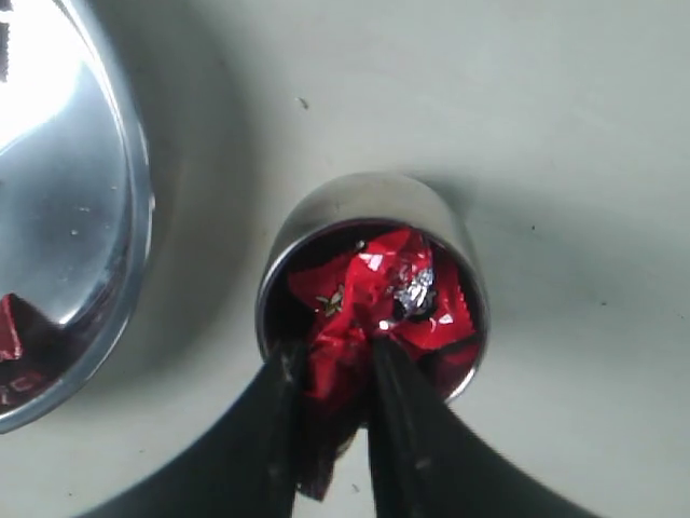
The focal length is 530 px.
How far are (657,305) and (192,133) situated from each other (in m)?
0.20

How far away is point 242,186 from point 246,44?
5.6 cm

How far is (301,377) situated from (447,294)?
0.07 meters

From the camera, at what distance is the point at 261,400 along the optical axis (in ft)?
0.29

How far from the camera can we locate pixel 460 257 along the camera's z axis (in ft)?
0.48

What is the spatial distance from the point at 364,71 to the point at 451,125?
0.130ft

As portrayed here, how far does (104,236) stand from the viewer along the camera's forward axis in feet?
0.76

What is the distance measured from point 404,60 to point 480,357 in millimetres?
114

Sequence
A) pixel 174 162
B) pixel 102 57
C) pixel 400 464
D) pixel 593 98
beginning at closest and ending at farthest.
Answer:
pixel 400 464
pixel 102 57
pixel 593 98
pixel 174 162

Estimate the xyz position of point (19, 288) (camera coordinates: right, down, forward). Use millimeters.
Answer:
(-146, 23, 242)

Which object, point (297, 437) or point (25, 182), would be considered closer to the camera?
point (297, 437)

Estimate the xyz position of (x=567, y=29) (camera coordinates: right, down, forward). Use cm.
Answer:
(8.2, -7.6, 19.6)

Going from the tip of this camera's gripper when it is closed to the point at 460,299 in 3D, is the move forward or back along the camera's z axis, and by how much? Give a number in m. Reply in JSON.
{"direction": "forward", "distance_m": 0.033}

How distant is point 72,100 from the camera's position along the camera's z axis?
0.21 metres

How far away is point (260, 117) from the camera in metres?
0.21

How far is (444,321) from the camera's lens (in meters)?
0.15

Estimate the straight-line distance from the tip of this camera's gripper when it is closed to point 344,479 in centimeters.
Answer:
16.3

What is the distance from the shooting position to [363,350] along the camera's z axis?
109 mm

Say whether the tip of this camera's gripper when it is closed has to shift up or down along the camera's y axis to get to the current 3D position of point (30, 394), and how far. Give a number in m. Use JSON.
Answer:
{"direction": "down", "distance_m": 0.033}

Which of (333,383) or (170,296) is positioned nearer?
(333,383)

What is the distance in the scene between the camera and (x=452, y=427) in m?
0.08

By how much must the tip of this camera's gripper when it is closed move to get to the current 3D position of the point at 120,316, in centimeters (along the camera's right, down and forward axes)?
(-8.4, -0.2, 8.1)

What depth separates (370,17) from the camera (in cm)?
20.0

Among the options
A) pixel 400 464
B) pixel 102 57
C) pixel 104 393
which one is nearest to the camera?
pixel 400 464

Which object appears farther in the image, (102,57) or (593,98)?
(593,98)

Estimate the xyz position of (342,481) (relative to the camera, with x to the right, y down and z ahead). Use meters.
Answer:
(-0.001, 0.119, 0.259)

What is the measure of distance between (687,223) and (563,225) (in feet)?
0.15
